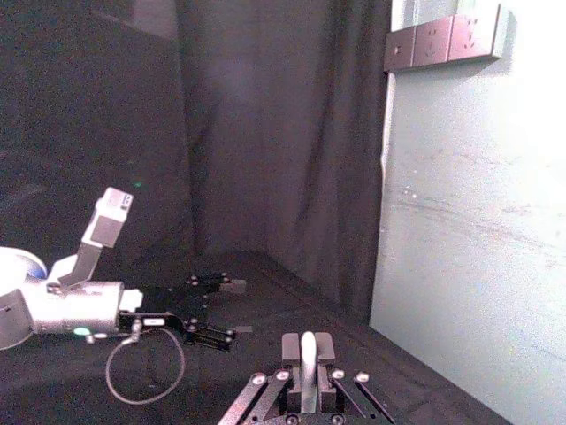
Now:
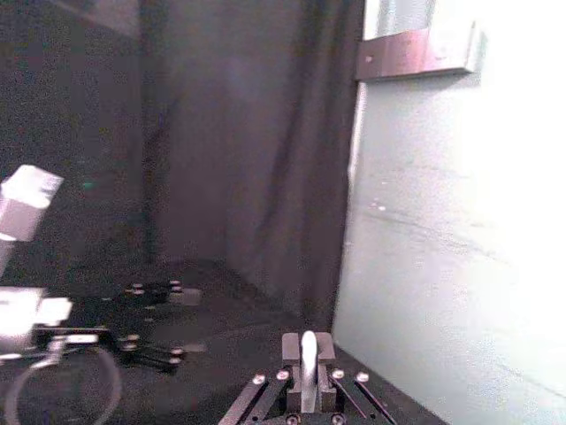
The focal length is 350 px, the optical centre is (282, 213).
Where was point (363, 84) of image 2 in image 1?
[392, 75]
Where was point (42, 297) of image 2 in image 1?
[122, 289]
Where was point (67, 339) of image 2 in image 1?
[143, 322]
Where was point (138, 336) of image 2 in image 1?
[197, 320]
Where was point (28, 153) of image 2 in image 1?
[91, 162]
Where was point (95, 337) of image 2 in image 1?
[163, 321]
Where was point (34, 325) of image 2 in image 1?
[118, 311]
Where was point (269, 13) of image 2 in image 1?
[297, 14]
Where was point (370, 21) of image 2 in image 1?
[396, 12]
